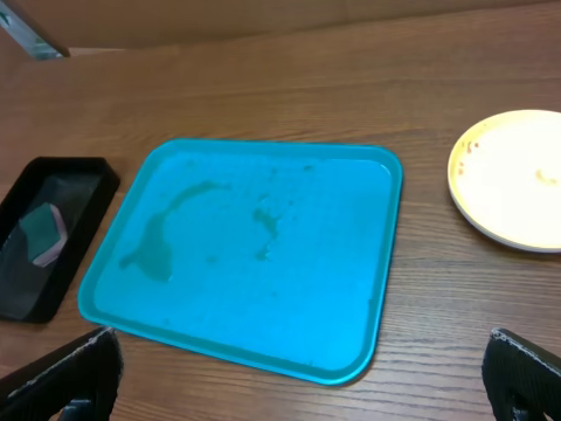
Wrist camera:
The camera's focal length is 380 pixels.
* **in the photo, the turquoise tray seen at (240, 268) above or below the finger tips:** above
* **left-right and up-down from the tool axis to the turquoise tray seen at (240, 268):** left by 8.0 cm, then down by 20.0 cm
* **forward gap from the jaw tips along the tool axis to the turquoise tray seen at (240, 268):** 33.9 cm
